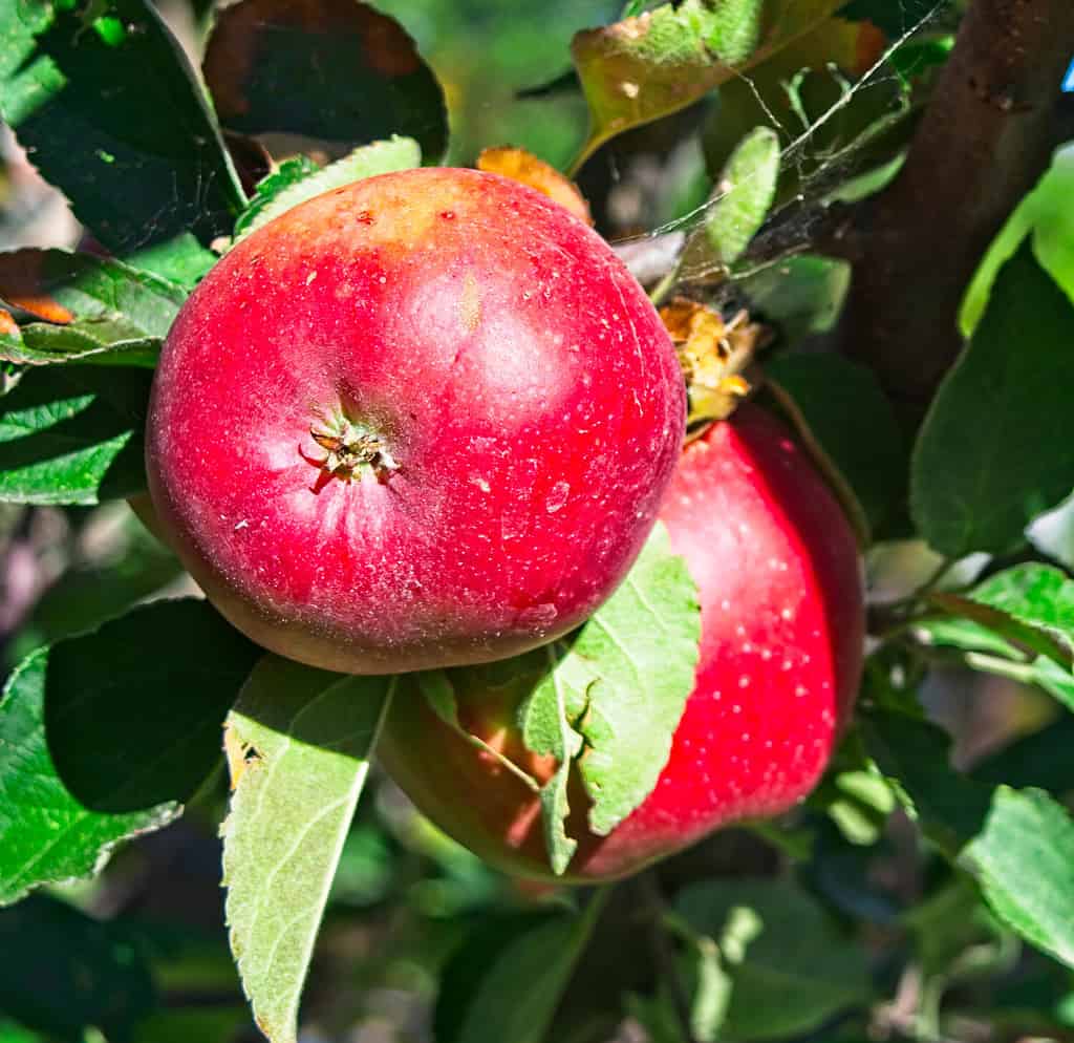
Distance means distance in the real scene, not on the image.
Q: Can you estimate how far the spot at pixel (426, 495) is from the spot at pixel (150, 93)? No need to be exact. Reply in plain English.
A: Estimated: 4 inches.
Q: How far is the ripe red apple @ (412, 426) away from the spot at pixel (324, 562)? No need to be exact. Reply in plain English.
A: Looks like 1 inch.
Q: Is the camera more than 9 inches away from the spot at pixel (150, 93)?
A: yes
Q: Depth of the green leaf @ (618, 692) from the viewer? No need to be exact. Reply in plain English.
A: 13 inches.
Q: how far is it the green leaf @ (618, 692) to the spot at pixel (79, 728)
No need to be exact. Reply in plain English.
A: Looks like 4 inches.
